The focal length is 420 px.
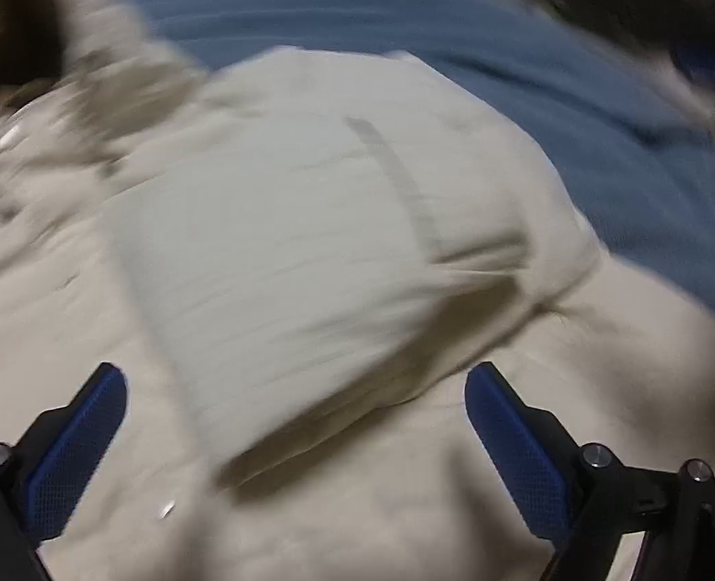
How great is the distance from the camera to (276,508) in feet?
0.515

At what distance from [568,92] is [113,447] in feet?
1.528

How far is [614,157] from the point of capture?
0.997 feet

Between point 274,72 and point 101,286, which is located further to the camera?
point 274,72

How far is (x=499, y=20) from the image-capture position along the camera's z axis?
1.317 feet

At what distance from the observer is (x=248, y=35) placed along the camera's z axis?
37.7 centimetres

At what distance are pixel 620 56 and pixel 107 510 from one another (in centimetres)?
166.8

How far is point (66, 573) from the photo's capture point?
0.126 metres

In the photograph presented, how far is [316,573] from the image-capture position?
0.453 feet

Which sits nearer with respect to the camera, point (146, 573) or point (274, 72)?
point (146, 573)

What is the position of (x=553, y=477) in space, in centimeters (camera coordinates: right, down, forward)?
(4.1, 3.9, 7.4)

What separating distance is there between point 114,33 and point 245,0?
287 mm

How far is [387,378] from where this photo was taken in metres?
0.172

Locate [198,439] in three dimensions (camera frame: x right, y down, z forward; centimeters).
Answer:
(-7.0, 7.0, 17.4)

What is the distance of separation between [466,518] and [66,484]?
0.141 meters

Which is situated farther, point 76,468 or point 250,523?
point 250,523

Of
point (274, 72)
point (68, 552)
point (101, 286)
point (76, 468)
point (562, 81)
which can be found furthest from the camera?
point (562, 81)

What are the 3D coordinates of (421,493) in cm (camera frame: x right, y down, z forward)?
(2.8, 8.3, 15.6)

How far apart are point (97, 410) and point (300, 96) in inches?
10.51

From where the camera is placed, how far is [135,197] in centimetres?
22.8

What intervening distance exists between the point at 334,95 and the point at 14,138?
0.808 feet

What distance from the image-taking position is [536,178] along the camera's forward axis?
0.240 metres

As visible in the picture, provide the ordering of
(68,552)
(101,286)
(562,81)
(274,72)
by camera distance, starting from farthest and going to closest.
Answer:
1. (562,81)
2. (274,72)
3. (101,286)
4. (68,552)
